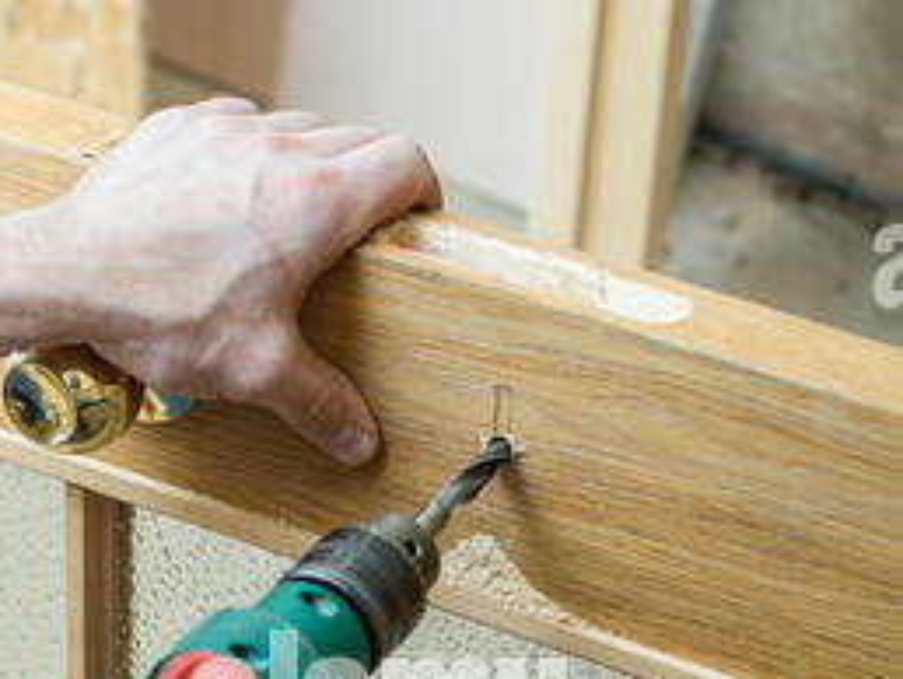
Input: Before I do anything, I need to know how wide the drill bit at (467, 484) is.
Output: It measures about 0.9 cm.
